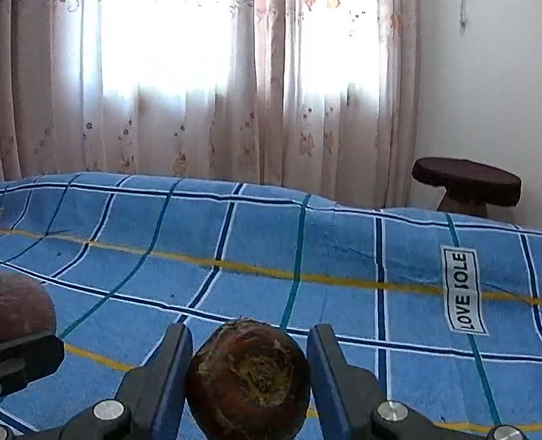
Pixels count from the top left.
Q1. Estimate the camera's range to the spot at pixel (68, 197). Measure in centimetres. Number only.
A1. 46.0

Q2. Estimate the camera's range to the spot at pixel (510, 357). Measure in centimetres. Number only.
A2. 25.4

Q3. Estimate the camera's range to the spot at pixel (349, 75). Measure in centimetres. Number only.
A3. 192.8

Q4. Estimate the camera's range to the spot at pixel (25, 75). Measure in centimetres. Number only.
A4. 90.0

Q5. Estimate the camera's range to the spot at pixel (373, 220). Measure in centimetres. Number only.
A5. 37.5

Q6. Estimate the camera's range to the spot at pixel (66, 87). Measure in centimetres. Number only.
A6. 99.4

